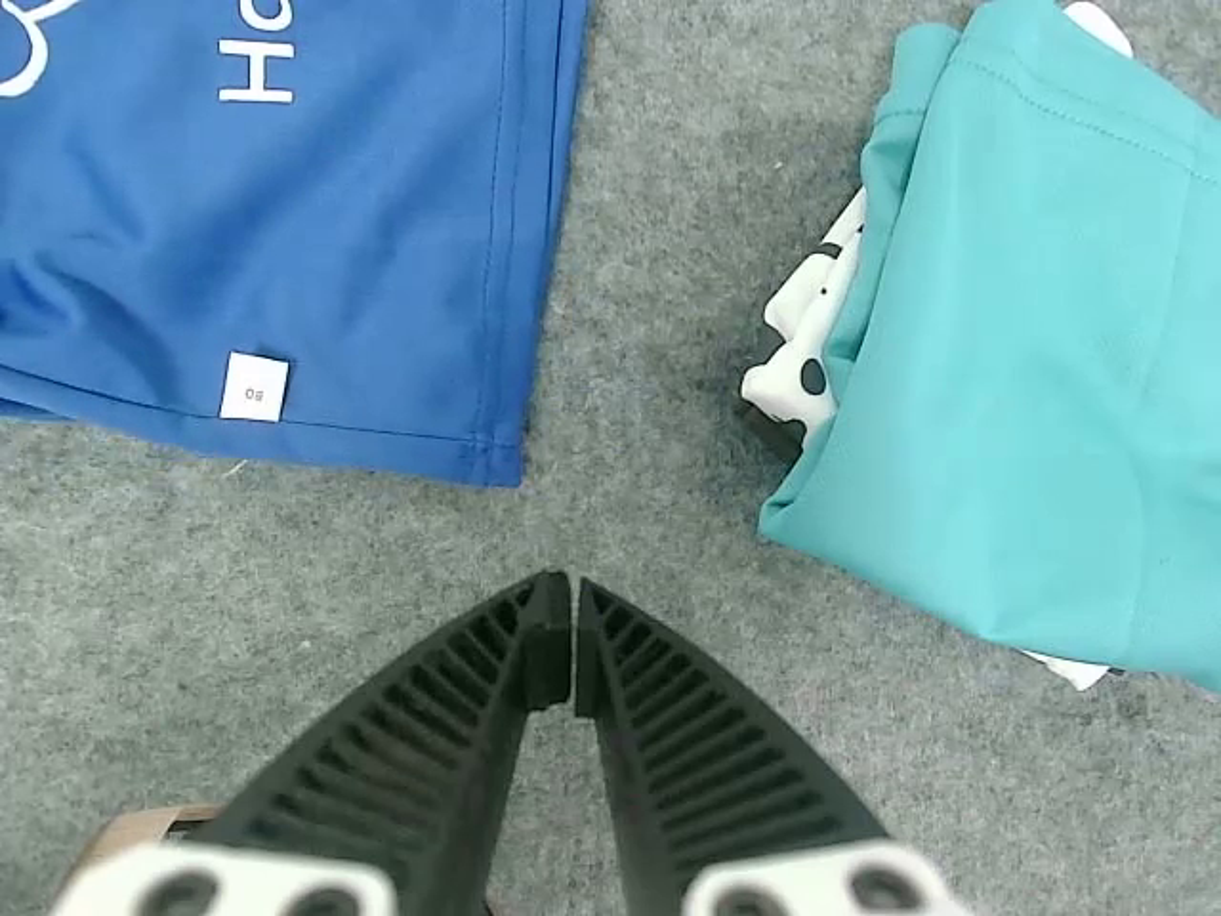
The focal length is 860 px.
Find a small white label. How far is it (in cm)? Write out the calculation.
Location: (254, 386)
Opposite edges: (249, 421), (260, 355)
Span in pixels = sqrt((260 - 249)**2 + (421 - 355)**2) = 67 px
Actual span ~ 1.8 cm
Depth = focal length * actual span / span in pixels = 860 * 1.8 / 67 = 23.1 cm
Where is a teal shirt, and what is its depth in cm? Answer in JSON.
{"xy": [1031, 346], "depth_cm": 23.3}
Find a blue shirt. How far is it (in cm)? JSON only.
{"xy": [287, 210], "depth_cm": 23.3}
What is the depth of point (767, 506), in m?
0.235
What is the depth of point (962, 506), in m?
0.231
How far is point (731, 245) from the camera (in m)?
0.273
